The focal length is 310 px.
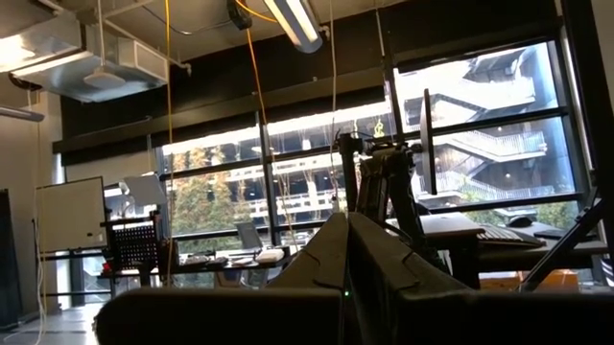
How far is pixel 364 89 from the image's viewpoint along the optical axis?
3.099 metres

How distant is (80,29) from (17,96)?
68.23 inches

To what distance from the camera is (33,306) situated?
3580mm

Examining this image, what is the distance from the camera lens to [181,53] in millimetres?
3327

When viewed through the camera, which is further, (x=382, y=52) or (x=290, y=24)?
(x=382, y=52)

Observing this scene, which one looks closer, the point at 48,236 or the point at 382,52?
the point at 382,52

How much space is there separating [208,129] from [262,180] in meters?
0.834

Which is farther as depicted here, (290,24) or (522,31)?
(522,31)

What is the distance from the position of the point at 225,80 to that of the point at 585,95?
321.7cm

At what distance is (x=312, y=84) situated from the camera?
10.278 feet

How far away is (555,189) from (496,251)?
2.525m

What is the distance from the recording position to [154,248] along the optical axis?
7.364 ft

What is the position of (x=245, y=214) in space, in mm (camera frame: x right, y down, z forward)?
(-694, 415, 3336)

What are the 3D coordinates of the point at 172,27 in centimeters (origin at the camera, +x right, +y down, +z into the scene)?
(-131.9, -142.3, 295.3)

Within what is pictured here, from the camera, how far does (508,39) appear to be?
2795 millimetres

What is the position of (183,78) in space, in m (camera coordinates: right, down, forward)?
(-1.400, -1.083, 3.431)

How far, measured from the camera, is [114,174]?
3643 mm

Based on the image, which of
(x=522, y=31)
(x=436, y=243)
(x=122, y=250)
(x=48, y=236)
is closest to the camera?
(x=436, y=243)

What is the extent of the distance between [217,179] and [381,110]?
1.880 meters

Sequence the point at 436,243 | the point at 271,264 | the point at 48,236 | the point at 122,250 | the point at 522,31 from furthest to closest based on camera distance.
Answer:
the point at 48,236, the point at 522,31, the point at 122,250, the point at 271,264, the point at 436,243

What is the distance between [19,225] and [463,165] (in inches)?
195.10

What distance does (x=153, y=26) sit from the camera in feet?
9.587

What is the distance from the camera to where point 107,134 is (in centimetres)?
360.5
